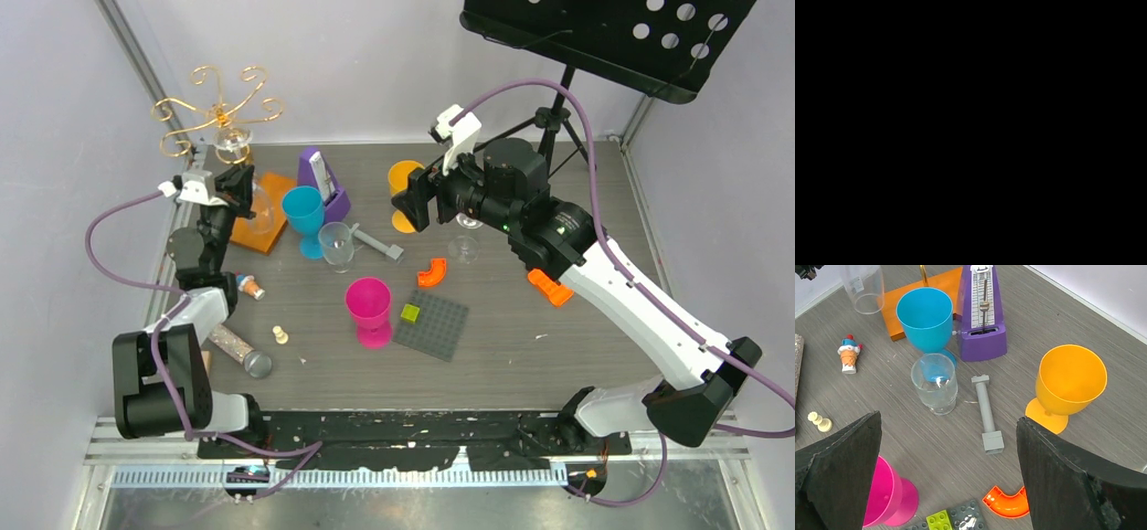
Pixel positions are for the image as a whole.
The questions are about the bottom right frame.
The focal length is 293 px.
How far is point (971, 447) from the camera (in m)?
0.506
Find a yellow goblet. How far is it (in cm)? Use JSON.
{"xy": [1066, 379], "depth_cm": 43.9}
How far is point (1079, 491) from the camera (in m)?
0.075
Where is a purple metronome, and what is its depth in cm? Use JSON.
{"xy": [981, 305], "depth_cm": 46.8}
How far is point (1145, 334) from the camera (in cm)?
58.3
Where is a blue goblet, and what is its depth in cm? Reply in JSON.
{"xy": [924, 315], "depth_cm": 49.1}
